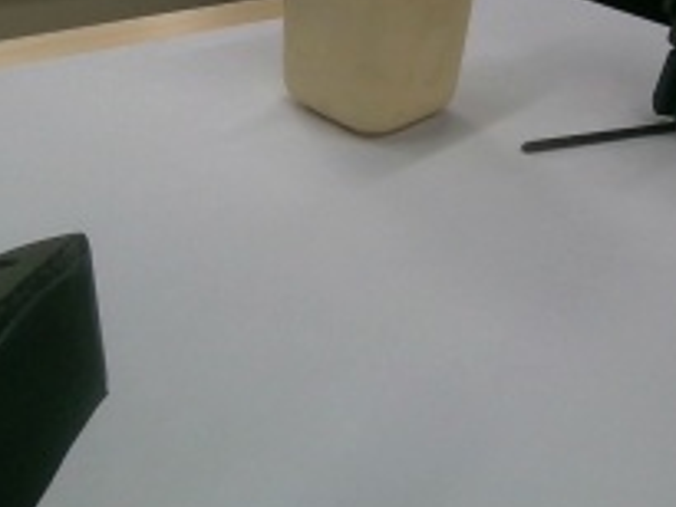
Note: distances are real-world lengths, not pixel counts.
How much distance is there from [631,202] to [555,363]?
136mm

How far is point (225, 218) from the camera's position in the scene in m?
0.31

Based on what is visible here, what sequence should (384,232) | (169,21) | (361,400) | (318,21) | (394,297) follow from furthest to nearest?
(169,21) > (318,21) > (384,232) > (394,297) > (361,400)

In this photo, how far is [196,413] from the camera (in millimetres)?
227

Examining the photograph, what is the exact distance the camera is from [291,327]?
0.26 m

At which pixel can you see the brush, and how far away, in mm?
(605,139), 407 mm

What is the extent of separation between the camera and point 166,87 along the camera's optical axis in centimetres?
41.8

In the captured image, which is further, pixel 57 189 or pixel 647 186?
pixel 647 186

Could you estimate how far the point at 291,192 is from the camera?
33.5cm

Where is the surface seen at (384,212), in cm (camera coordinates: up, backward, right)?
(1.9, -32.9, 2.2)

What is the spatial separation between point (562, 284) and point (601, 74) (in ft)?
0.87

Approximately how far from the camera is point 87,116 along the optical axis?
1.252 ft

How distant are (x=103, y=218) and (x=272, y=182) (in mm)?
78

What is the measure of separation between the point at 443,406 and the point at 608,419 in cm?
5.5

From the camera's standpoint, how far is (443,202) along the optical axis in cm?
33.8

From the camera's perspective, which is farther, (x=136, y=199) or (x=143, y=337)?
(x=136, y=199)

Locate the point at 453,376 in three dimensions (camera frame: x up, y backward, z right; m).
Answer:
(-0.042, -0.247, 0.040)

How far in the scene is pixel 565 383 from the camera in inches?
9.75

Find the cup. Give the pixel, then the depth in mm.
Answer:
(380, 14), 340 mm
